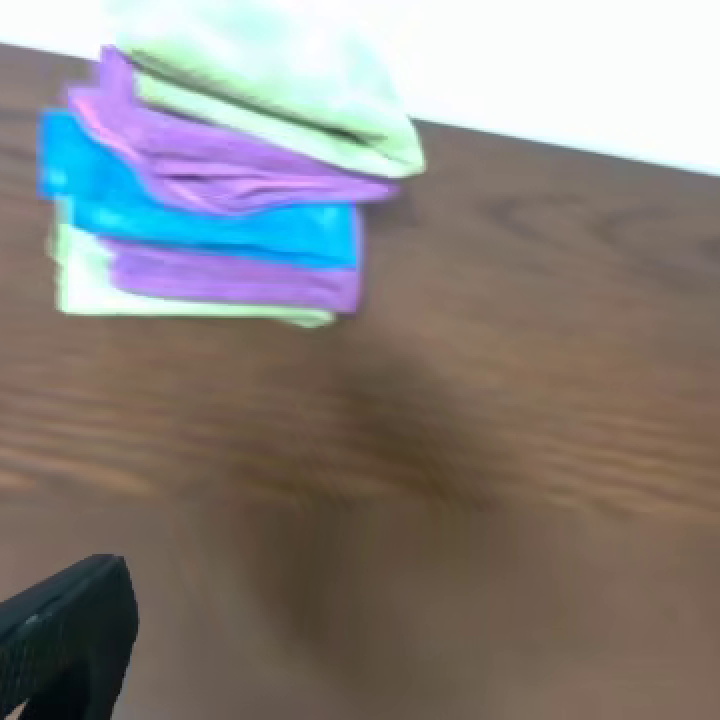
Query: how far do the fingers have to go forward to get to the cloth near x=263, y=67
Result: 299 millimeters
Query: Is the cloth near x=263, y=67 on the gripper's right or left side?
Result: left
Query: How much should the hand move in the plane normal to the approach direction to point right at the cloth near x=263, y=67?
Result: left by 84 millimeters and up by 62 millimeters
